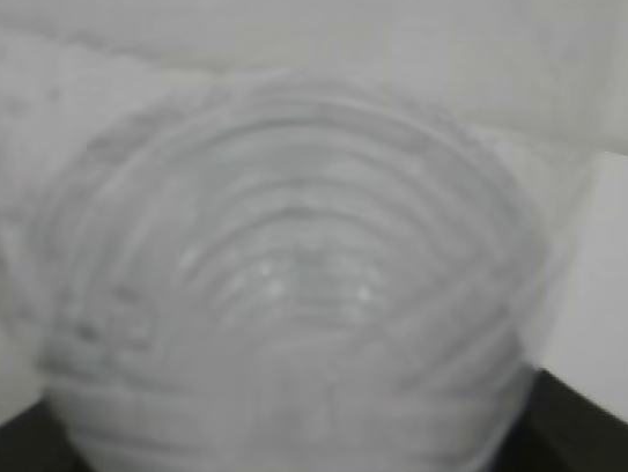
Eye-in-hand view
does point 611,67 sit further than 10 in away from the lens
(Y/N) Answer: Y.
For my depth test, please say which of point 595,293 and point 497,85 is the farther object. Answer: Point 497,85.
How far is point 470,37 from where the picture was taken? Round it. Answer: 16 in.
